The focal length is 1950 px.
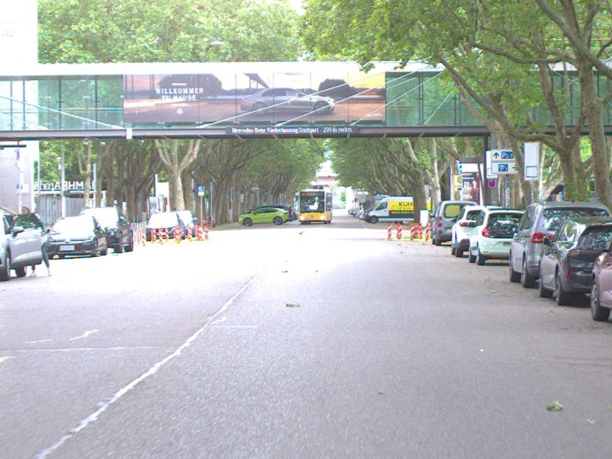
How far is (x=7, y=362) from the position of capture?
1975 cm

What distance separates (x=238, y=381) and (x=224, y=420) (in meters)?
3.19

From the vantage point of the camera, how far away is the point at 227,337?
75.8ft

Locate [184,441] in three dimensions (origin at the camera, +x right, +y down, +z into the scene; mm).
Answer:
(-799, 1385, 12910)

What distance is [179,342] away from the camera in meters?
22.2

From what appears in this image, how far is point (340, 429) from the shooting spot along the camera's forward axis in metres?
13.7

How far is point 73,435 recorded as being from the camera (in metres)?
13.2

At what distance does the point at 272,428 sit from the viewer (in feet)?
45.1

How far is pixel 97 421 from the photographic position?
14.0 meters

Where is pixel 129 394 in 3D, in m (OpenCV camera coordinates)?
(-1.45, 1.34, 16.12)

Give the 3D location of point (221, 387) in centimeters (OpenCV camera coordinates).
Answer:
(-72, 135, 1681)

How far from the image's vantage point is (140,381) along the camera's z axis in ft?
56.9

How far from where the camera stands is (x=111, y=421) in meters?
14.0
